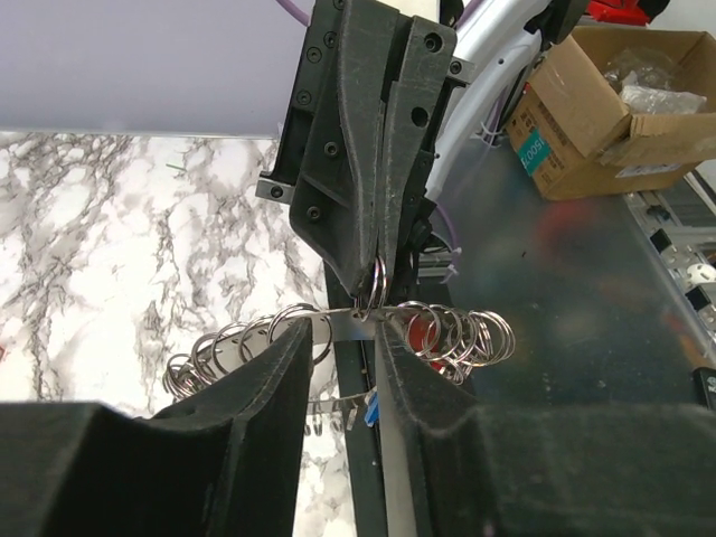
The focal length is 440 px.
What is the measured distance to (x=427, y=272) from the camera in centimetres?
60.1

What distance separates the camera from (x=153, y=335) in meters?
0.49

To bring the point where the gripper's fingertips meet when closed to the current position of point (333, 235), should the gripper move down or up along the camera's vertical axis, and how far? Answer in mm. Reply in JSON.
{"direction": "up", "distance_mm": 35}

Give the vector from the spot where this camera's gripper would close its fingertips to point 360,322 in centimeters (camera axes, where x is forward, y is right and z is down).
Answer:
(0.2, 0.6, -0.2)

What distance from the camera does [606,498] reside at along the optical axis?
2.9 cm

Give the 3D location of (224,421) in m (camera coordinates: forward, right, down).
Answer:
(0.066, -0.021, 0.022)

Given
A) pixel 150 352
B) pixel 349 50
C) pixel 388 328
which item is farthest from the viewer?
pixel 150 352

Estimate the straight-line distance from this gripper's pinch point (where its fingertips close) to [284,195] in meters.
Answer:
0.09

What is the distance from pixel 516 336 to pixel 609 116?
1.042 ft

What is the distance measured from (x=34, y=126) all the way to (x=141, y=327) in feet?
1.32

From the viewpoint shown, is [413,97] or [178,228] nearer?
[413,97]

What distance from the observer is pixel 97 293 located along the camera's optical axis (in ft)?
1.67

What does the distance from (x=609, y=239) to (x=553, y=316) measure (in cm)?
20.7

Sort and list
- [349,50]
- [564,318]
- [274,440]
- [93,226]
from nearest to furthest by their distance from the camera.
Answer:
1. [274,440]
2. [349,50]
3. [93,226]
4. [564,318]

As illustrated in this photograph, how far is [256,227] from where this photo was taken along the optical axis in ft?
1.98

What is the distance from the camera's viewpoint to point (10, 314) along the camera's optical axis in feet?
1.57

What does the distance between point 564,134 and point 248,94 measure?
490 millimetres

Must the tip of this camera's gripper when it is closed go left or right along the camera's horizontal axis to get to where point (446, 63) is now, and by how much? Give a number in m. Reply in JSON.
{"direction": "right", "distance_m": 0.042}

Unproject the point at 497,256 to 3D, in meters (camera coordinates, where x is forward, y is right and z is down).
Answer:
(0.643, 0.200, -0.025)

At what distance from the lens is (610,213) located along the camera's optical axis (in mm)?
743

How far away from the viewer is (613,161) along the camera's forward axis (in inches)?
24.94

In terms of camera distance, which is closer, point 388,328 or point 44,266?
point 388,328

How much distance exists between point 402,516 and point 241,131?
0.76 metres

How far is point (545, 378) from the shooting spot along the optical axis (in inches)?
21.33

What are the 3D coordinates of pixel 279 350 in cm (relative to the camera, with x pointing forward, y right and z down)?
(11.2, -2.1, 2.0)

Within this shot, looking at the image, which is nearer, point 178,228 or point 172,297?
point 172,297

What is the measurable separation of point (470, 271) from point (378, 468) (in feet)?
0.97
